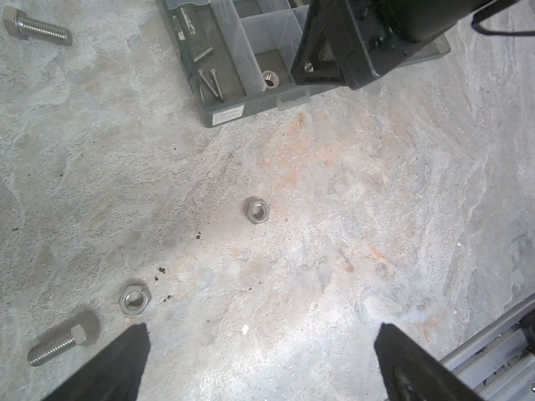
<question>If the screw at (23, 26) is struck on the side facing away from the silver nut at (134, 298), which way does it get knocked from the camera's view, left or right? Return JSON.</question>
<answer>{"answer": "right"}</answer>
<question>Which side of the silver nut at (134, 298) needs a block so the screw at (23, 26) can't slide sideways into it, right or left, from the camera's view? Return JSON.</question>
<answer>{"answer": "left"}</answer>
